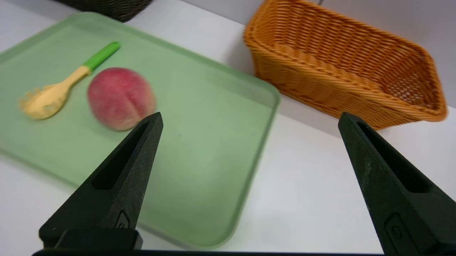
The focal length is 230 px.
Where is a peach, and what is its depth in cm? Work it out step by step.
Pixel: (121, 97)
Edges: (94, 115), (144, 79)
Size in pixels = sqrt((144 - 94)^2 + (115 - 79)^2) = 62 px
Physical size: about 6.8 cm
Distance from the camera = focal length * physical size / size in pixels = 230 * 6.8 / 62 = 25.2 cm
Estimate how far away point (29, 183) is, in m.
0.239
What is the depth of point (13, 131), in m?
0.266
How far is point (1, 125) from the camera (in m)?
0.268
